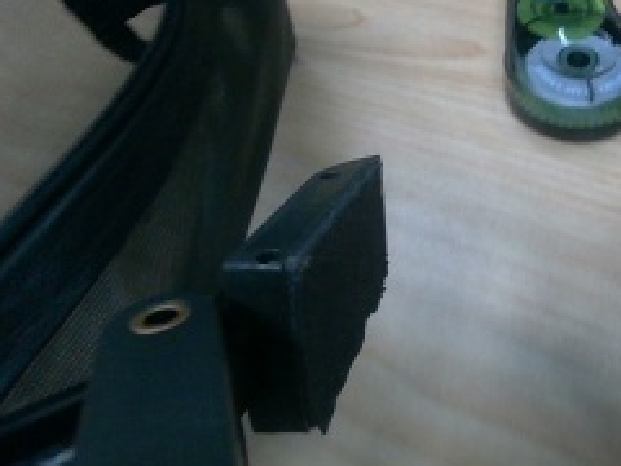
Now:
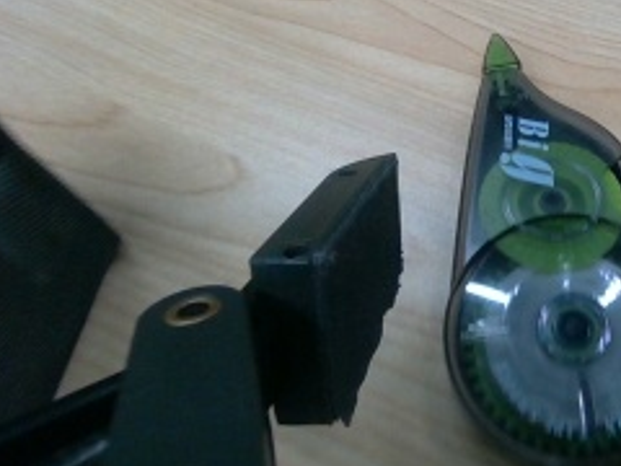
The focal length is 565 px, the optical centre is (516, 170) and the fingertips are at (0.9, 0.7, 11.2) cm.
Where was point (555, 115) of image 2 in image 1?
out of view
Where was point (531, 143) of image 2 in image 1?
out of view
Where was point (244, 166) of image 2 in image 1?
[362, 14]
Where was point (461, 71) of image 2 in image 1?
out of view
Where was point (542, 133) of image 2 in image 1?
out of view
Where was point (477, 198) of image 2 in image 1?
[516, 10]
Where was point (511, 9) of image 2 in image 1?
out of view
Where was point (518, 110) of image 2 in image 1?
out of view
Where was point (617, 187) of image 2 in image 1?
[598, 0]
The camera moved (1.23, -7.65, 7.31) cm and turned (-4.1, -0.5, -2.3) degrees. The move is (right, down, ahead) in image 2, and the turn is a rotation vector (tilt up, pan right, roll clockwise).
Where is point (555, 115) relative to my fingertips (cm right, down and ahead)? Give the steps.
Match in image 1: out of view, so can't triangulate
Estimated depth: about 13.0 cm
Right of the camera = (x - centre x) * depth / focal length = (555 - 516) * 13.0 / 565 = 0.9 cm
Down from the camera = (y - centre y) * depth / focal length = (115 - 170) * 13.0 / 565 = -1.3 cm
Offset = (right, down, depth) - fingertips = (0.9, -1.3, 13.0) - (0.9, 0.7, 11.2) = (0.0, -2.0, 1.8) cm
If I closed now, would that point be between the fingertips? no
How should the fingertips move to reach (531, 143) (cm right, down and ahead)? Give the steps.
Match in image 1: out of view, so can't triangulate
Estimated depth: about 12.5 cm
Right of the camera = (x - centre x) * depth / focal length = (531 - 516) * 12.5 / 565 = 0.3 cm
Down from the camera = (y - centre y) * depth / focal length = (143 - 170) * 12.5 / 565 = -0.6 cm
Offset = (right, down, depth) - fingertips = (0.3, -0.6, 12.5) - (0.9, 0.7, 11.2) = (-0.6, -1.3, 1.3) cm
If I closed now, would that point be between the fingertips? no
